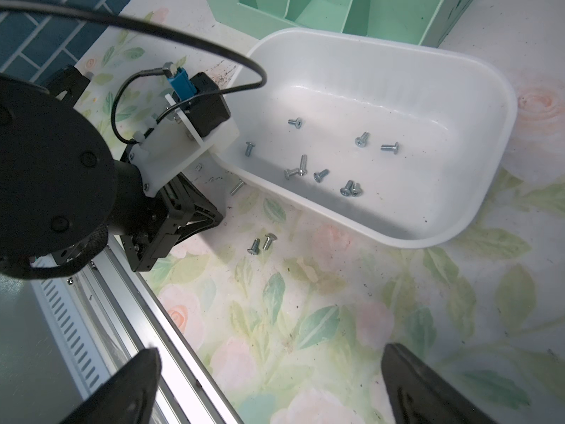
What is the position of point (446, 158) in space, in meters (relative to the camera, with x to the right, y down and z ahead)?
(0.162, -0.049, 0.254)

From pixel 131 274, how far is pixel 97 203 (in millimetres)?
236

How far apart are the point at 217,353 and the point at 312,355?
0.329 feet

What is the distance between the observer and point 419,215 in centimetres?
24.3

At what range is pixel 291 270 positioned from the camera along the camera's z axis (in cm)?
25.5

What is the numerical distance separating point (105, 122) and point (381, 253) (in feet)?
1.530

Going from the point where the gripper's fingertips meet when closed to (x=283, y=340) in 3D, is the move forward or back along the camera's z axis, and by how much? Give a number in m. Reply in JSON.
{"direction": "forward", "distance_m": 0.144}

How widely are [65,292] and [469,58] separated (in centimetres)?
51.4

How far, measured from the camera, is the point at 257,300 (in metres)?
0.253

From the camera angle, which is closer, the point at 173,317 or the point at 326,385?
the point at 326,385

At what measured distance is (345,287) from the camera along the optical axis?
240 millimetres

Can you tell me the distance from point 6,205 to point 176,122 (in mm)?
110

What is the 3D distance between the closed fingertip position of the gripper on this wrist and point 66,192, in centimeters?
10.5

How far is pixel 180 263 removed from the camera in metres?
0.284

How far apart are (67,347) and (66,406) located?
6.1cm

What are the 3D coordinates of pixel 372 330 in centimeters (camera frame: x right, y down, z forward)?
(8.2, 10.2, 22.5)

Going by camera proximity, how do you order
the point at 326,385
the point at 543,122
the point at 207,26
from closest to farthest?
the point at 326,385, the point at 543,122, the point at 207,26

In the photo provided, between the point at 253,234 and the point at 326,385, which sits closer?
the point at 326,385

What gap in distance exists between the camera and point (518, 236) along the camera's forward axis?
0.735 ft

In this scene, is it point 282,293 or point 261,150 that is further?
point 261,150

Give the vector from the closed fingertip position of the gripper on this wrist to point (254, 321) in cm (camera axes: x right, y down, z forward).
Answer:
(-2.3, 5.5, 15.5)

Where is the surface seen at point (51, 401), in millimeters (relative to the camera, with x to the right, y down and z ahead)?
(-285, 218, 264)

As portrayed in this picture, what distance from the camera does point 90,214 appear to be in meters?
0.104

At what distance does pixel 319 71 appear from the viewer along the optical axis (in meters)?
0.291

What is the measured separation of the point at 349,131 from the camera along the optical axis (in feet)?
0.938

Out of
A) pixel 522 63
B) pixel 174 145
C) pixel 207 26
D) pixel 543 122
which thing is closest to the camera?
pixel 174 145

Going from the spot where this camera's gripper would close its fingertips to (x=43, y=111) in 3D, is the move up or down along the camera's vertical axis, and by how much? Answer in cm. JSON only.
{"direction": "up", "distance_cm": 8.8}
